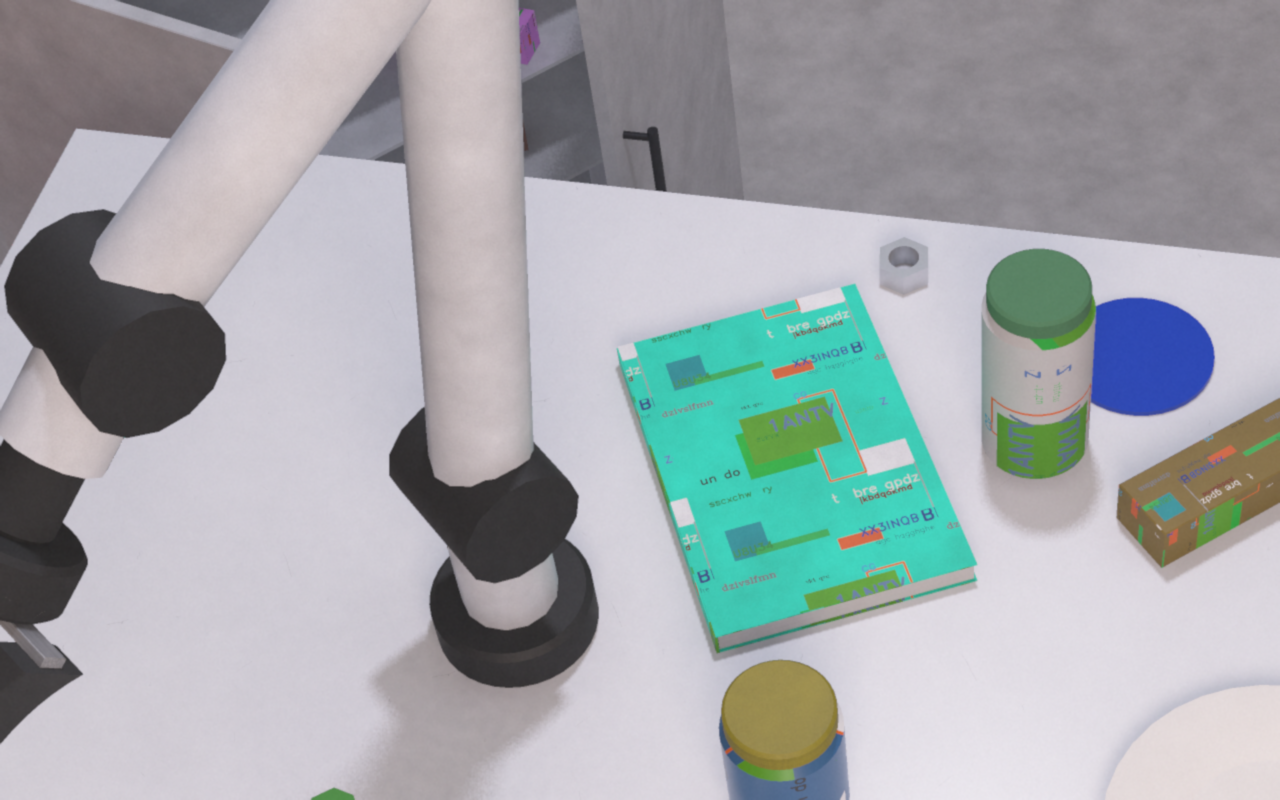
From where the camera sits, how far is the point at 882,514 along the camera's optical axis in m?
1.47

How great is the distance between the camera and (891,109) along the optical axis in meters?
2.99

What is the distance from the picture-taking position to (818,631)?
1.45 metres

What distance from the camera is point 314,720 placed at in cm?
144.5

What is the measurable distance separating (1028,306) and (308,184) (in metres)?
0.58

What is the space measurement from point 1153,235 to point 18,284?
189.9 centimetres

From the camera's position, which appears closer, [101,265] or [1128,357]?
[101,265]

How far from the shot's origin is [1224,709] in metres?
1.37

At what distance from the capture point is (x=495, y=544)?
133.7cm

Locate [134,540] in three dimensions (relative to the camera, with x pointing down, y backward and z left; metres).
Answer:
(0.090, -1.547, 0.324)

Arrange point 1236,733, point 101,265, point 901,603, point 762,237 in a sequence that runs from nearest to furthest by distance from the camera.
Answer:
point 101,265 → point 1236,733 → point 901,603 → point 762,237

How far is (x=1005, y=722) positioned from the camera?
139.3cm

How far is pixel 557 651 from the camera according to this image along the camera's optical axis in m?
1.43

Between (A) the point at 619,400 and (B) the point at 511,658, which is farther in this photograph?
(A) the point at 619,400

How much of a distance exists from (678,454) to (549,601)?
0.15 metres

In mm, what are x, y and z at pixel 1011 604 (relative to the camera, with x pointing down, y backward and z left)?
(122, -1444, -222)

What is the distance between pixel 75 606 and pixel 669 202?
1.611 feet
